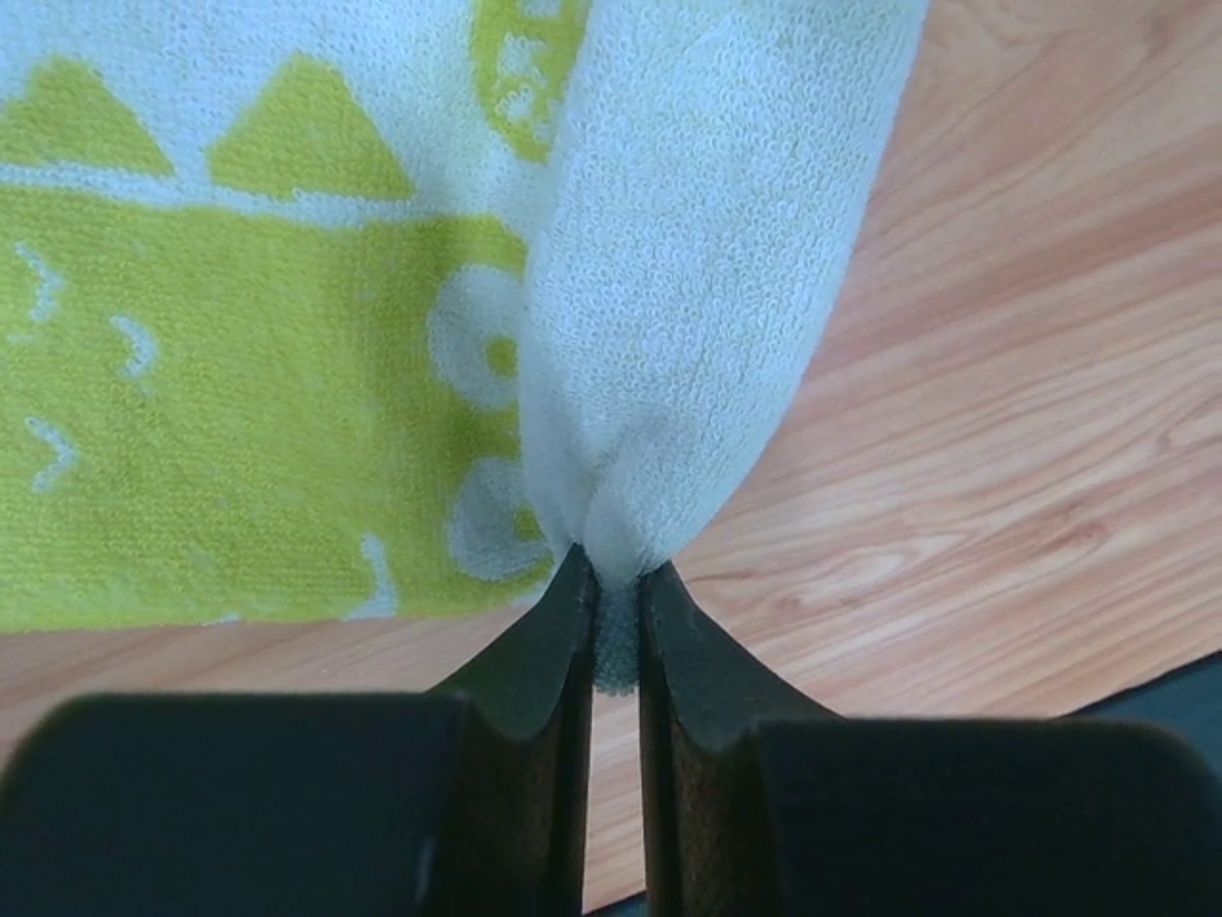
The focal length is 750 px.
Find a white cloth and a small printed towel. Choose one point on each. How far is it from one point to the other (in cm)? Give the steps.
White cloth: pixel (722, 132), depth ≈ 10.1 cm
Small printed towel: pixel (302, 243), depth ≈ 11.1 cm
Offset across the image ≈ 6.3 cm
Depth offset = 11.1 - 10.1 = 1.0 cm
Total distance = √(offset across the image² + depth offset²) = √(6.3² + 1.0²) = 6.4 cm
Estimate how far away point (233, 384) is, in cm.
11.8
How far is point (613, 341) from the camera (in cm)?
11.0
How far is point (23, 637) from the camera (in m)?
0.145
